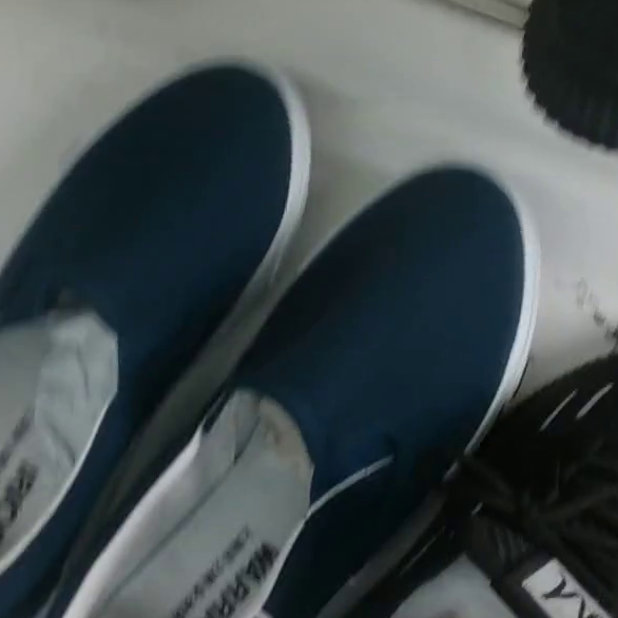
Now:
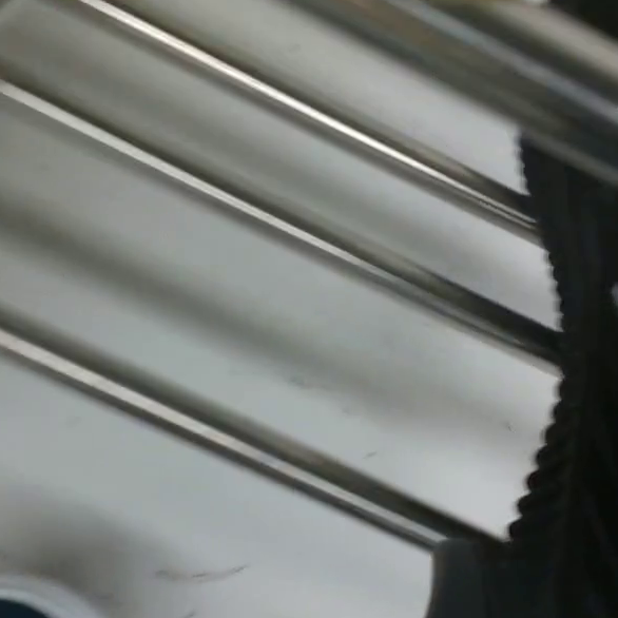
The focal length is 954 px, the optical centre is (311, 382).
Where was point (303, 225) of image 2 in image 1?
out of view
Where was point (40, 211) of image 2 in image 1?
out of view
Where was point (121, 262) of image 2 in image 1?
out of view
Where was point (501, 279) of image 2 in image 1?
out of view
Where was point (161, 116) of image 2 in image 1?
out of view
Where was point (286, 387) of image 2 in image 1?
out of view
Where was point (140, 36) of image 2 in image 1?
out of view
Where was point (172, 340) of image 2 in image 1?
out of view
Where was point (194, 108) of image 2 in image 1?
out of view
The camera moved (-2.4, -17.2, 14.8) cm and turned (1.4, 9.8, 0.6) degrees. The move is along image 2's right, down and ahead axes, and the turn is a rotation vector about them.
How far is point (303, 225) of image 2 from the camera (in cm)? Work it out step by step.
Same point in image 1: out of view, so can't triangulate
Depth ≈ 32.1 cm
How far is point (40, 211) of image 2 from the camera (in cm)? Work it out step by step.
Same point in image 1: out of view, so can't triangulate
Depth ≈ 30.3 cm
